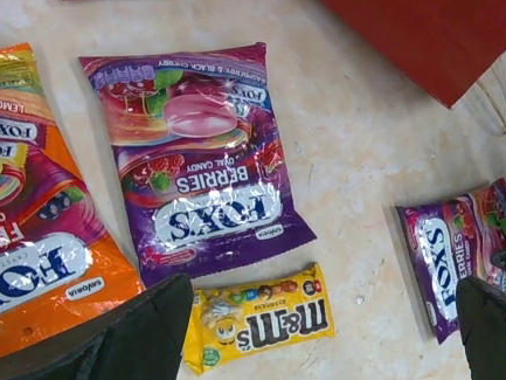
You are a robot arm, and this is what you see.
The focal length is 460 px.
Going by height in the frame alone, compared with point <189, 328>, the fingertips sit higher.
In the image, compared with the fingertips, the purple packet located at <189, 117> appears higher.
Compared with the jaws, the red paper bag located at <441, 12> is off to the right.
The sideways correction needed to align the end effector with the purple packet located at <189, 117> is 0.10 meters left.
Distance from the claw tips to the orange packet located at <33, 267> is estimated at 0.21 meters.
